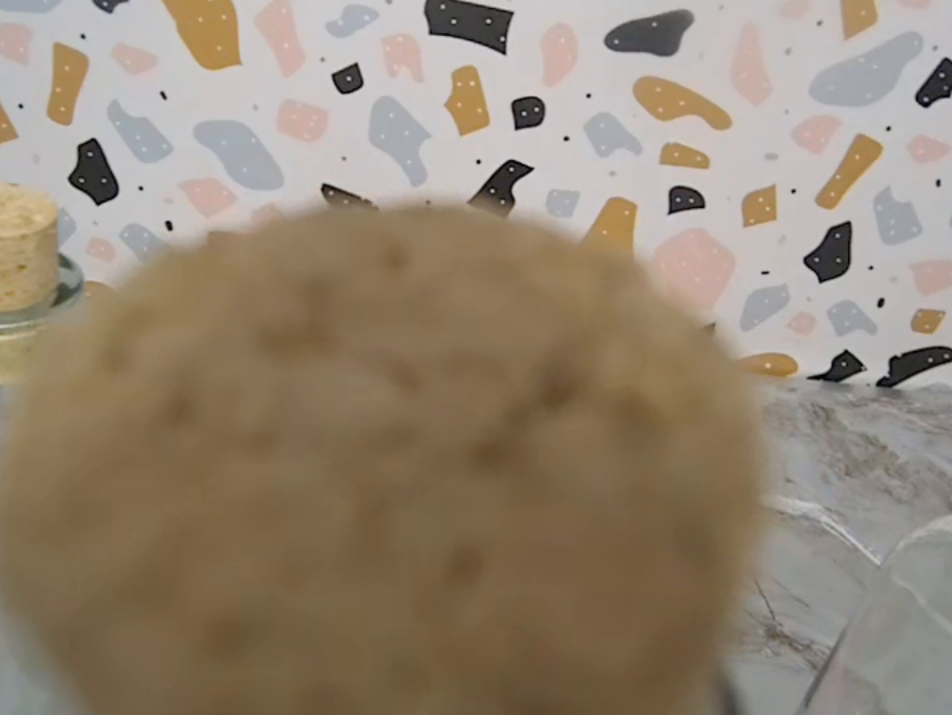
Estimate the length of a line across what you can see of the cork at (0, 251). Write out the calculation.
Actual size ≈ 2.4 cm
Edges: (0, 183), (0, 312)
Apparent size = 312 - 183 = 129 px
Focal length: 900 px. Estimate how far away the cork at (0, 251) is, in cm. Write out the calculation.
Depth = focal length * actual size / apparent size = 900 * 2.4 / 129 = 16.7 cm
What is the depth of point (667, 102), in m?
0.555
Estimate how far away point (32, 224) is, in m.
0.177
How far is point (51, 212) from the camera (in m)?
0.180
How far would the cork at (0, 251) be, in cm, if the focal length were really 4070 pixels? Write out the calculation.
Depth = focal length * actual size / apparent size = 4070 * 2.4 / 129 = 75.7 cm
